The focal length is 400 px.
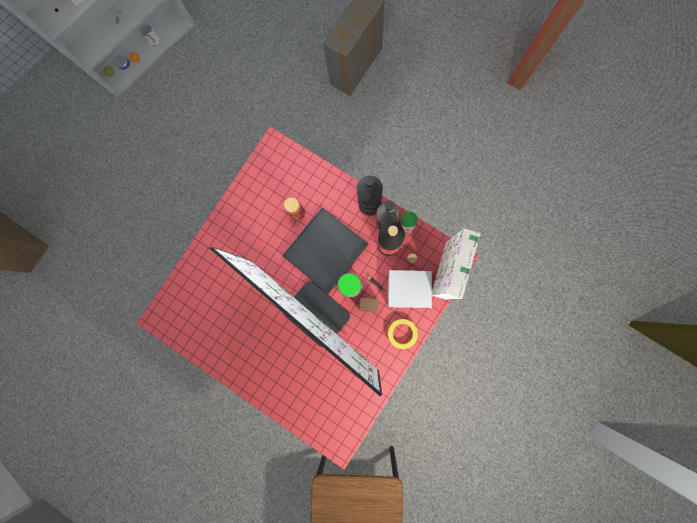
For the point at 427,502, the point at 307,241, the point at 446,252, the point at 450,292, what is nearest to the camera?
the point at 450,292

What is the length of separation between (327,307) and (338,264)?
170mm

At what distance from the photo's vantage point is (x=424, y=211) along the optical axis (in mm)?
2508

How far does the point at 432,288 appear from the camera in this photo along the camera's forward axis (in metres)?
1.543

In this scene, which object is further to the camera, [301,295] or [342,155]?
[342,155]

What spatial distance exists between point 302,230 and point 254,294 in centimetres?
31.1

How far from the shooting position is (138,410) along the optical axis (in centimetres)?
247.8

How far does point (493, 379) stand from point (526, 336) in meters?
0.322

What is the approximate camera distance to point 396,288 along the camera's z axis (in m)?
1.497

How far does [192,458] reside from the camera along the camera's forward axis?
7.980ft

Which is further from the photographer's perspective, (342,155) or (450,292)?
(342,155)

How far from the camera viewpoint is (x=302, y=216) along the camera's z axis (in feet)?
5.169

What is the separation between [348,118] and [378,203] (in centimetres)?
135.9

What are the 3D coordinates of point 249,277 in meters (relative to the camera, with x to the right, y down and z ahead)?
(-0.274, 0.045, 1.119)

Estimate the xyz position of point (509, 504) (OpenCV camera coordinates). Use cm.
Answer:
(92.2, 139.2, 231.4)

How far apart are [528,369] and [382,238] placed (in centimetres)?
159.3

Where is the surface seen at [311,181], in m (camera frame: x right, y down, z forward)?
(-0.148, -0.318, 1.610)

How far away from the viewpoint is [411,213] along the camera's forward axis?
4.714ft

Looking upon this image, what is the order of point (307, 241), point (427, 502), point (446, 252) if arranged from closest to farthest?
point (446, 252)
point (307, 241)
point (427, 502)

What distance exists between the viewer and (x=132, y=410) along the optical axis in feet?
8.135

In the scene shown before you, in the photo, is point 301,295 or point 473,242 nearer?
point 473,242

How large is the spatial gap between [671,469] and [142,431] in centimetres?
274.9

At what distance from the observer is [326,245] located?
5.177 ft
